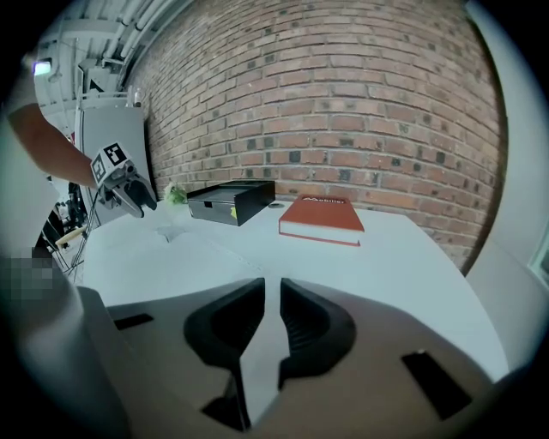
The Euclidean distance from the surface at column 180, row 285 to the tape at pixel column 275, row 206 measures 36.4 centimetres.
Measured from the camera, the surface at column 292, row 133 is 41.1 centimetres away.
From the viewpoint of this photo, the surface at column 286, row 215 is 29.2 centimetres away.
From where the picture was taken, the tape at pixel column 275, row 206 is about 45.9 centimetres away.
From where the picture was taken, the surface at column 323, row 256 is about 21.1 centimetres away.
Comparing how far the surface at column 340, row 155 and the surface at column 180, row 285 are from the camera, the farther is the surface at column 340, row 155.
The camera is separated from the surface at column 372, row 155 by 34.2 centimetres.
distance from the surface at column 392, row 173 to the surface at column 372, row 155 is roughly 9.3 centimetres
